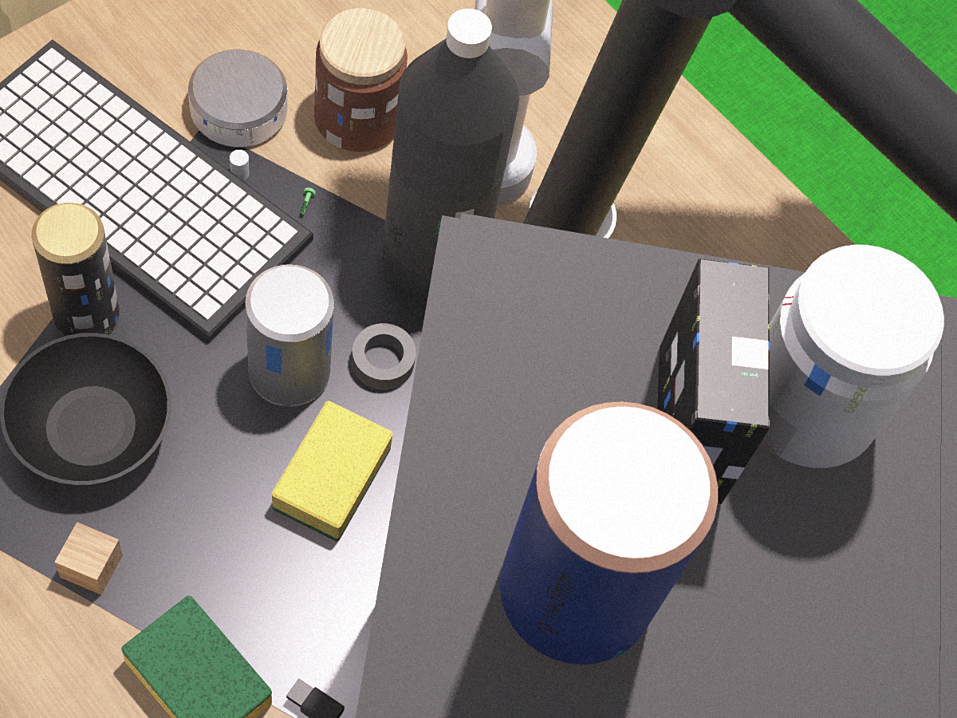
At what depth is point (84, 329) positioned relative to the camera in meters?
1.303

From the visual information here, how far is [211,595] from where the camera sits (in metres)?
1.241

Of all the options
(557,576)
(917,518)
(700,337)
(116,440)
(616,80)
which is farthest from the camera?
(116,440)

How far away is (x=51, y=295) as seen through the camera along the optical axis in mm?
1266

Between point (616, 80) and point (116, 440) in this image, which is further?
point (116, 440)

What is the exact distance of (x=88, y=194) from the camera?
1368 millimetres

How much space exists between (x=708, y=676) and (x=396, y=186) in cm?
65.8

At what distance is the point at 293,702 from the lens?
1.203 metres

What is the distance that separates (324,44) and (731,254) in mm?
395

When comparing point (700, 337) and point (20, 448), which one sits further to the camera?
point (20, 448)

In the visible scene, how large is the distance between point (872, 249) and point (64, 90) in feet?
3.032

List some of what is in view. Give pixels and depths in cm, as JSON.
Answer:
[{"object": "cap", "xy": [239, 164], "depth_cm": 138.7}]

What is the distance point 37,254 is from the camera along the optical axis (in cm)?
122.2

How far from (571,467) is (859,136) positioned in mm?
2136

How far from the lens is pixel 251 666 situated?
3.897 ft

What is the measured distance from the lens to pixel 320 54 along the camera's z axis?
136.2cm

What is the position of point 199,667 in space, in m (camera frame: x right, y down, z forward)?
(-0.202, 0.223, 1.183)

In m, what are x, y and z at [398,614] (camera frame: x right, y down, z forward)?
(-0.033, 0.106, 0.678)
